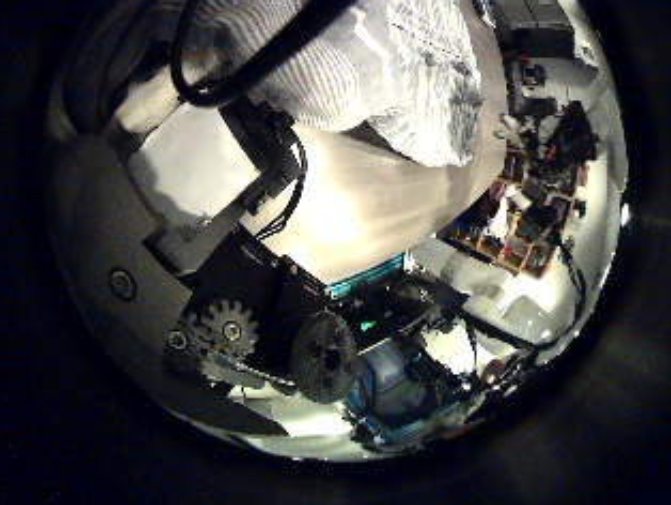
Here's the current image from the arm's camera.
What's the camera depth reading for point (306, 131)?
13.8 cm
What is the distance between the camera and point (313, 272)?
27.0 cm
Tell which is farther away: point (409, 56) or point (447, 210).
Point (447, 210)
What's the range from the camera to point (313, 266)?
26.1 cm
